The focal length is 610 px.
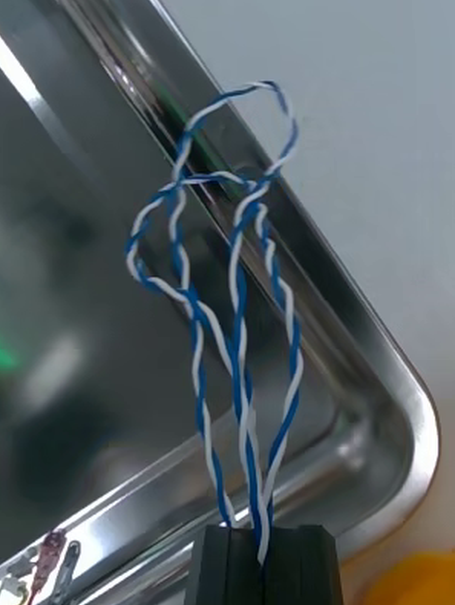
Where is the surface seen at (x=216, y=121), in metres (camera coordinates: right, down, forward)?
(-0.003, -0.054, 0.178)

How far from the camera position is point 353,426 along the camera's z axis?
0.23 m

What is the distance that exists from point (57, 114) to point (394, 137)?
118 millimetres

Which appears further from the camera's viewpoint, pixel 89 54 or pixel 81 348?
pixel 81 348

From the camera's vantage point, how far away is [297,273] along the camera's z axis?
7.51 inches

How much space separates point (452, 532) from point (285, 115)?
0.17 metres

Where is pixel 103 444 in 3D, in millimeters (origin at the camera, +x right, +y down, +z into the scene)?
(-46, 53, 235)

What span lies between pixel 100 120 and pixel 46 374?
0.10 metres

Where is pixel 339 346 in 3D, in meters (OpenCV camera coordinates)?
(0.039, 0.015, 0.210)

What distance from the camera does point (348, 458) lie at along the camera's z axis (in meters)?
0.22

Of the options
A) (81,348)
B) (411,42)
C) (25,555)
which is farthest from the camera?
(25,555)

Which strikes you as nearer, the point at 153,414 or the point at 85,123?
the point at 85,123

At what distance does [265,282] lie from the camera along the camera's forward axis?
215 mm

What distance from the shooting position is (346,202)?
0.691 ft

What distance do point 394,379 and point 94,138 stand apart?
0.13m

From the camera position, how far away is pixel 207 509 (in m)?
0.24

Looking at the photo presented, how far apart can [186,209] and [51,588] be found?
0.16m

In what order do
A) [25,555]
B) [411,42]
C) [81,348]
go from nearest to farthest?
1. [411,42]
2. [81,348]
3. [25,555]

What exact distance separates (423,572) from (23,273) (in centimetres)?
18.5

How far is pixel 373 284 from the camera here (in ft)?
0.71

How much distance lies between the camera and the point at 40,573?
24.9 centimetres

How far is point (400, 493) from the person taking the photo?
201 millimetres
